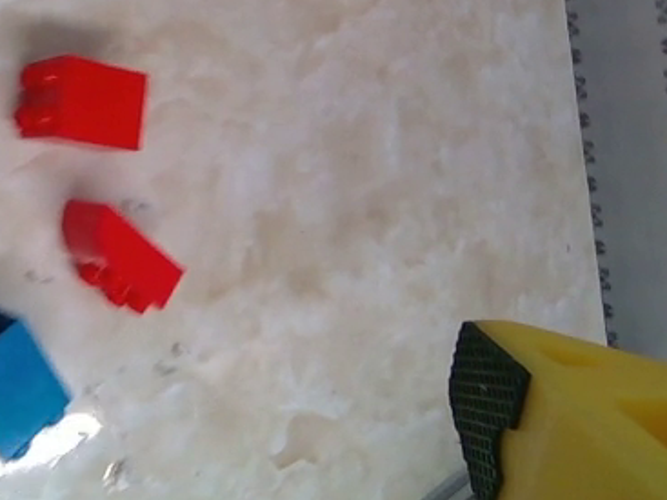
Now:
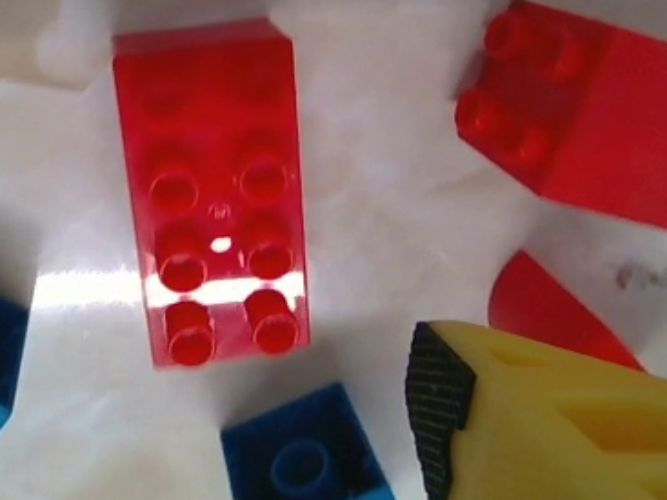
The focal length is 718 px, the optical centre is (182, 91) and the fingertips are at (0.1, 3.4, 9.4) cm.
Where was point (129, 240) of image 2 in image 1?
out of view
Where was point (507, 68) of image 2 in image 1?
[31, 91]
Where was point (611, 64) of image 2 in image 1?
[69, 71]
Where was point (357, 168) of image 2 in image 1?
out of view
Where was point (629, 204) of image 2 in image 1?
[96, 135]
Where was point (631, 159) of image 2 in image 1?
[92, 114]
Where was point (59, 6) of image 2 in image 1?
out of view
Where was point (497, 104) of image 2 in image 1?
[30, 109]
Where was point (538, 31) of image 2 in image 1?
[39, 68]
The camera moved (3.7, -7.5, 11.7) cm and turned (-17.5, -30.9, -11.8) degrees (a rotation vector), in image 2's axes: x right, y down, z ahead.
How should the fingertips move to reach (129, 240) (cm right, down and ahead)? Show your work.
Same point in image 1: out of view, so can't triangulate
Depth by eye ~ 15.3 cm
Right of the camera = (x - centre x) * depth / focal length = (129 - 182) * 15.3 / 718 = -1.1 cm
Down from the camera = (y - centre y) * depth / focal length = (240 - 91) * 15.3 / 718 = 3.2 cm
Offset = (right, down, depth) - fingertips = (-1.1, 3.2, 15.3) - (0.1, 3.4, 9.4) = (-1.2, -0.2, 5.9) cm
Between the fingers? no
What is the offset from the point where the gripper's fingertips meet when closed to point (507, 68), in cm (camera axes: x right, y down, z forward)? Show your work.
Same point in image 1: (31, 91)
Lens distortion: small
Corrected for the turn = (31, 91) rotated by (17.5, 30.9, 11.8) degrees = (461, -135)
Parallax in y = -135 - 68 = -203 px
Pixels from centre = -135 - 91 = -226 px
Depth = (focal length * move down - pixels from centre * move ahead) / parallax = (718 * (-7.5) - (-226) * 11.7) / (-203) = (-5385 - (-2644.2)) / (-203) = -2740.8 / (-203) = 13.5 cm
Right of the camera = (x - centre x) * depth / focal length = (507 - 182) * 13.5 / 718 = 6.1 cm
Down from the camera = (y - centre y) * depth / focal length = (68 - 91) * 13.5 / 718 = -0.4 cm
Offset = (right, down, depth) - fingertips = (6.1, -0.4, 13.5) - (0.1, 3.4, 9.4) = (6.0, -3.8, 4.1) cm
Between the fingers? no
